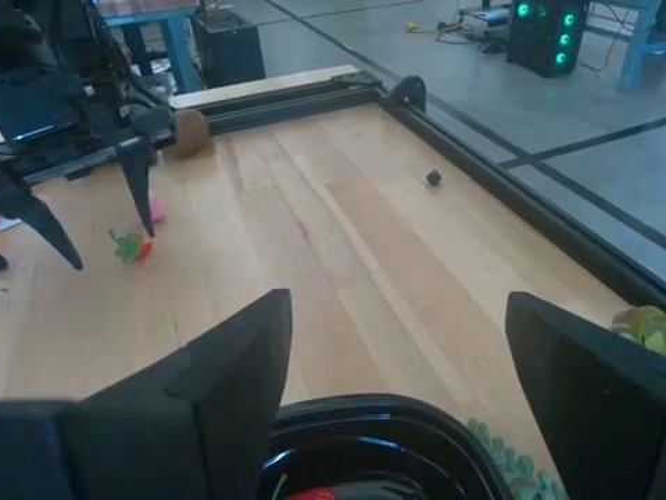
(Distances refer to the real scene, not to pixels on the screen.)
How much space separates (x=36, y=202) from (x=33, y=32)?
12.5cm

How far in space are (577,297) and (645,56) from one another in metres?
3.54

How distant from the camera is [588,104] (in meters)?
2.56

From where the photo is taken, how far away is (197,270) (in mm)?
400

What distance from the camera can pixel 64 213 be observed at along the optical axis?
49.6 centimetres

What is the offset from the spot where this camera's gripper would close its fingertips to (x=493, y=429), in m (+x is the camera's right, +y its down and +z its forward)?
(0.078, 0.087, 0.151)

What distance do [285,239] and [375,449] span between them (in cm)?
23.2

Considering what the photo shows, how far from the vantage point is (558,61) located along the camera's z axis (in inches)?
113.21

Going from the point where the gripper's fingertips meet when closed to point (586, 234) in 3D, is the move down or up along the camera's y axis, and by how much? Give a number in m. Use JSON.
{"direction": "up", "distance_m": 0.031}

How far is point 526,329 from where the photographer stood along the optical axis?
9.4 centimetres

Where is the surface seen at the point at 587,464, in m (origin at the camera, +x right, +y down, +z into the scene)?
(0.043, 0.036, 0.074)

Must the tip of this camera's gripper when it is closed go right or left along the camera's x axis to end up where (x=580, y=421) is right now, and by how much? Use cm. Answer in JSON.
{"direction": "right", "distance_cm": 2.7}

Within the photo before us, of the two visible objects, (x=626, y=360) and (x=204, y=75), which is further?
(x=204, y=75)

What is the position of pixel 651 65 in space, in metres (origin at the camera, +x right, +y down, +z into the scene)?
(2.133, -1.231, 2.891)

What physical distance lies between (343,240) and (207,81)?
2520 millimetres

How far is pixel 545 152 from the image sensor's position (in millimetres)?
2171

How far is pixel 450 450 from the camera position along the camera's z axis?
213 mm

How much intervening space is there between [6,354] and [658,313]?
0.42 meters

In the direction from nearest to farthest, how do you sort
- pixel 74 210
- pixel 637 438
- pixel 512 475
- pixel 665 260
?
pixel 637 438 < pixel 512 475 < pixel 74 210 < pixel 665 260

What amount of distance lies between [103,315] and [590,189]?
2021 mm

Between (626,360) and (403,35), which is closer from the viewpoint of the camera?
(626,360)

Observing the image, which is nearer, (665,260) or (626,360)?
(626,360)

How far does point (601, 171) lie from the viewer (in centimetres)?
198.9

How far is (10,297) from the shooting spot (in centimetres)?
39.2

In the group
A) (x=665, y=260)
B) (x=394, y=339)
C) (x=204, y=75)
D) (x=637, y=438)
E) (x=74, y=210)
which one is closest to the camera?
(x=637, y=438)

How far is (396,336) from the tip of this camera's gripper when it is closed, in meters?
0.22

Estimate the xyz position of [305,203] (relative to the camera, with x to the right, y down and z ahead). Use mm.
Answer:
(-27, -48, 469)
